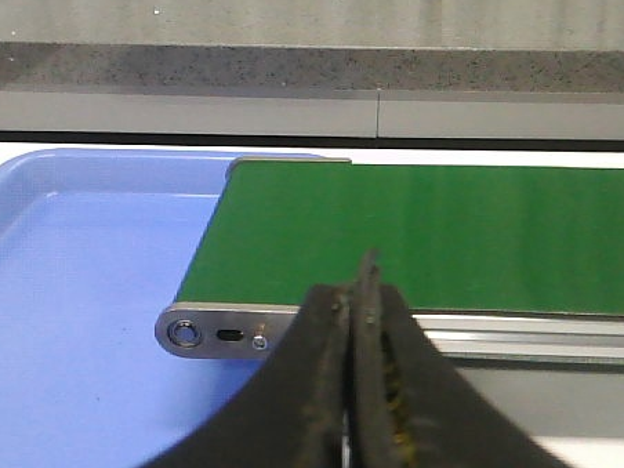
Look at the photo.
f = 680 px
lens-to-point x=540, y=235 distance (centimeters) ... 35.5
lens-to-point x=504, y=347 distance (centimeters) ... 30.2
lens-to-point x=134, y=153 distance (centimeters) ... 54.0
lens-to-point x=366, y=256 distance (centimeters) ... 33.4
